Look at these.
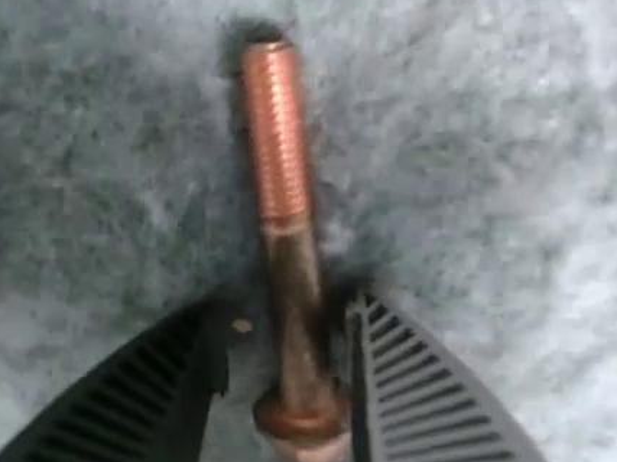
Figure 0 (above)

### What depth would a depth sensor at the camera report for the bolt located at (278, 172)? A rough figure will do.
100 mm

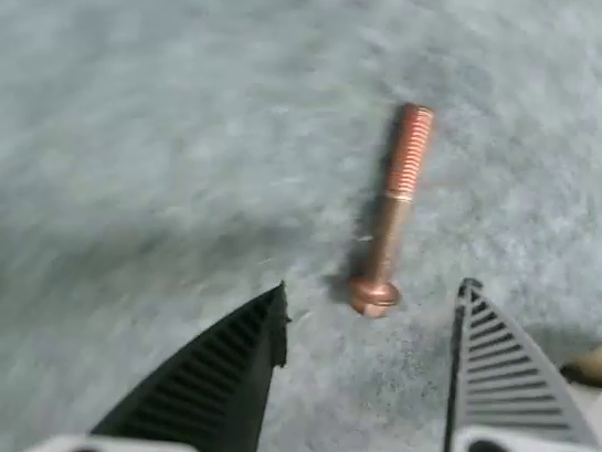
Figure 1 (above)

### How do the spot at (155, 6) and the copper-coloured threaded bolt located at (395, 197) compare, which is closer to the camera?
The spot at (155, 6)

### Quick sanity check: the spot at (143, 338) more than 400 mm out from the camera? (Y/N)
N

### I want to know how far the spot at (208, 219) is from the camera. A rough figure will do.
171 mm

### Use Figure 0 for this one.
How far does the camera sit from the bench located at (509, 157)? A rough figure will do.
106 mm

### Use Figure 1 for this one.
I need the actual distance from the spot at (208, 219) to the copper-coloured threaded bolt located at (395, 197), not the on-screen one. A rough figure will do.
64 mm

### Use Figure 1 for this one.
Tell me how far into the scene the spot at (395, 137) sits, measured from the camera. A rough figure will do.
157 mm

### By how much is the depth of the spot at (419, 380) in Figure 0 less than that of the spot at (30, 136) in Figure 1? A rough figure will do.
60 mm

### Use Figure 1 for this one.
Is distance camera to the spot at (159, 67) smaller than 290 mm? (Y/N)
Y

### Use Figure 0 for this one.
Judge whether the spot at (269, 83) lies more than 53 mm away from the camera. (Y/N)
Y

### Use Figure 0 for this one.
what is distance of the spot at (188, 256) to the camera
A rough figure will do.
110 mm

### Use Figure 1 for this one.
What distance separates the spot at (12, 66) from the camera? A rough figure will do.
150 mm

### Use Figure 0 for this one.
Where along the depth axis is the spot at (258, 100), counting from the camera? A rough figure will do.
96 mm

